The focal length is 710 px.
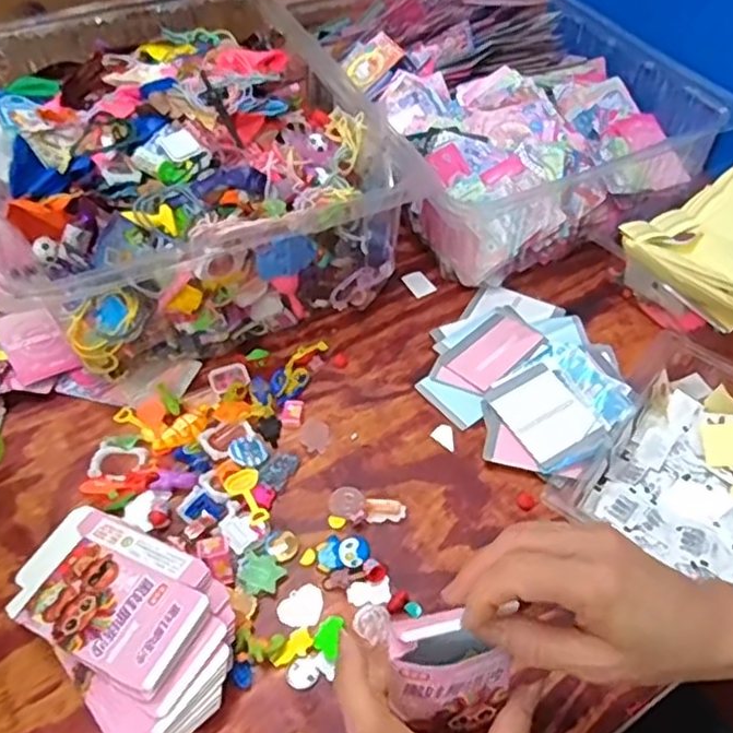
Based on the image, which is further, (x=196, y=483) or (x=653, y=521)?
(x=196, y=483)

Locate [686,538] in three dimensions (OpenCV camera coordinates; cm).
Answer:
(23.4, 12.5, 49.8)

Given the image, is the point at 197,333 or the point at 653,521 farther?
the point at 197,333

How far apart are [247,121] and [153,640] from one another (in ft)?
1.43

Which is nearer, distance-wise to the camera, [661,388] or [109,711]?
[109,711]

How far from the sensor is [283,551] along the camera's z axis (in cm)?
53.0

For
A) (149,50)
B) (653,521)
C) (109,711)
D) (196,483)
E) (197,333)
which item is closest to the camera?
(109,711)

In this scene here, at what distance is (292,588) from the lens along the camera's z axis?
20.11 inches

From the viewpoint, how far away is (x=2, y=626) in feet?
1.66

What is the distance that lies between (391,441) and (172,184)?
285 millimetres

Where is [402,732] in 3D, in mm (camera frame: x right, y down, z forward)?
(17, 172, 331)

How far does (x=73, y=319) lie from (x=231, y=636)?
283mm

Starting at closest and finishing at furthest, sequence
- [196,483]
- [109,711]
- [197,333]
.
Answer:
[109,711]
[196,483]
[197,333]

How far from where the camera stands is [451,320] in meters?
0.67

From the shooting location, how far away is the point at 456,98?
2.465ft

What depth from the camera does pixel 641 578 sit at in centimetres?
32.5

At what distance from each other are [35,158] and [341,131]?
26.3 cm

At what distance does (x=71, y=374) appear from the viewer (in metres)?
0.64

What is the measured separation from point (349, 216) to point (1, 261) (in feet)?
1.17

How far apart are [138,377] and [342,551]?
0.804ft

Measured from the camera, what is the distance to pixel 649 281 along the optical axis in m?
0.63

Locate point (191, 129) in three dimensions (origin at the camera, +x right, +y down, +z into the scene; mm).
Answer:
(-154, -210, 639)

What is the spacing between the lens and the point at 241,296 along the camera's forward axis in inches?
24.27
